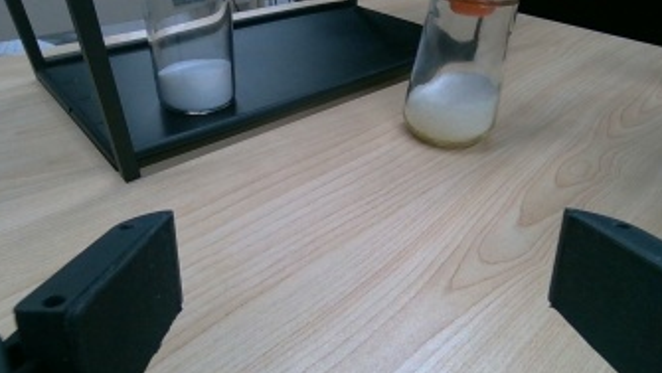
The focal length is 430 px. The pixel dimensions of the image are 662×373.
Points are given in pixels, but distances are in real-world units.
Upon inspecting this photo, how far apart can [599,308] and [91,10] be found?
8.99 inches

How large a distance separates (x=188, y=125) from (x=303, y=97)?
0.092m

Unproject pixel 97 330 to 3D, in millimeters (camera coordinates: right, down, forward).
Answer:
(-36, 22, 63)

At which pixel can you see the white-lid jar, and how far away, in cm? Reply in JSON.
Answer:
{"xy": [461, 64], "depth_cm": 28.5}

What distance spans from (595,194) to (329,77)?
226mm

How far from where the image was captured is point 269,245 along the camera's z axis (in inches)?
8.76

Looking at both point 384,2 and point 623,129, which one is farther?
point 384,2

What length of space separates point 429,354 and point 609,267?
112 mm

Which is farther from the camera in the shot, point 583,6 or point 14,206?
point 583,6

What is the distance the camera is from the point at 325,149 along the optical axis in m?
0.306

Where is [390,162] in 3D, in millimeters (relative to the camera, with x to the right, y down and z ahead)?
(40, -16, 296)

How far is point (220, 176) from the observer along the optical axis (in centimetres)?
27.2

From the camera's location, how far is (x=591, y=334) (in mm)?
85

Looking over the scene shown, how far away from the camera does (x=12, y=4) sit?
13.00 inches

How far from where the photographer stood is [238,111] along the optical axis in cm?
32.7

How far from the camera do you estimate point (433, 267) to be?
0.217 meters

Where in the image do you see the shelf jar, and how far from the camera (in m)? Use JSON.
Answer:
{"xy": [190, 42], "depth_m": 0.293}

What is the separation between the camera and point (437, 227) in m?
0.243

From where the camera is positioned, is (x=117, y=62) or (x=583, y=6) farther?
(x=583, y=6)
